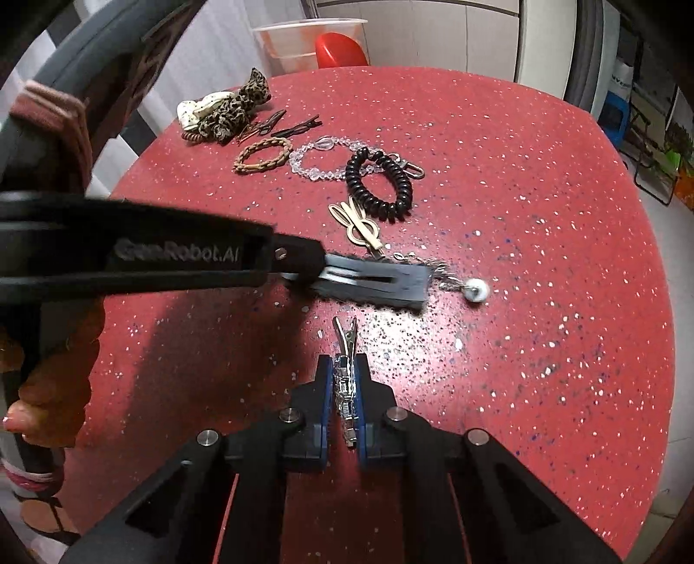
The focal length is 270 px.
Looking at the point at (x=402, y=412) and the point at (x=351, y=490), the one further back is the point at (x=351, y=490).
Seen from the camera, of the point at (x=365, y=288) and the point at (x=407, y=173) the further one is the point at (x=407, y=173).
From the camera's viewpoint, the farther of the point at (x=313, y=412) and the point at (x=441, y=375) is the point at (x=441, y=375).
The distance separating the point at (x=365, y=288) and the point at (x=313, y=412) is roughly 3.0in.
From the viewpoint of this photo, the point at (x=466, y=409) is 4.4in away.
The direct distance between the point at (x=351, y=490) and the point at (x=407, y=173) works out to 7.9in.
